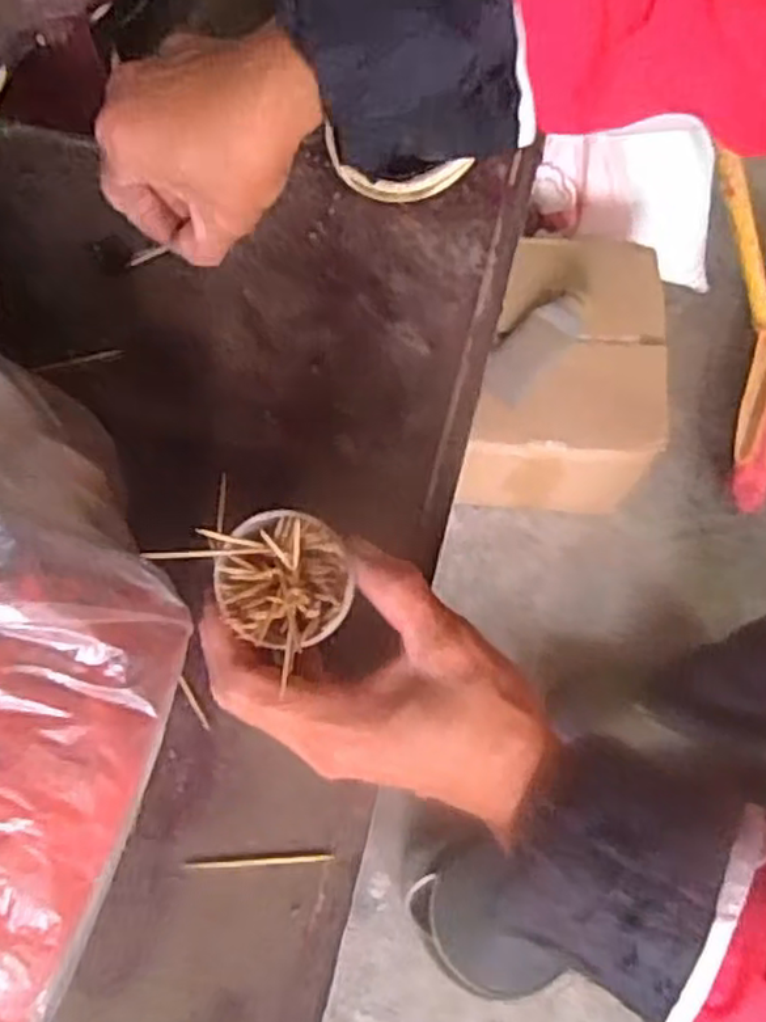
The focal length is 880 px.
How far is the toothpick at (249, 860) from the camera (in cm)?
36.8
